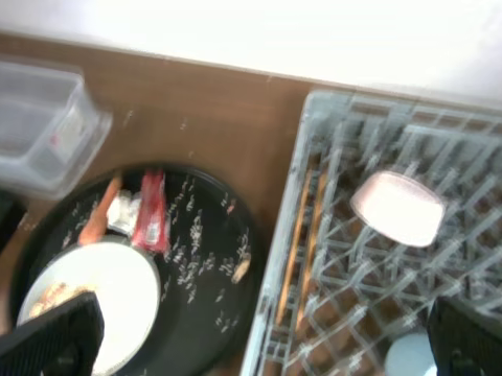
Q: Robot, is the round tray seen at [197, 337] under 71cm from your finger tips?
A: Yes.
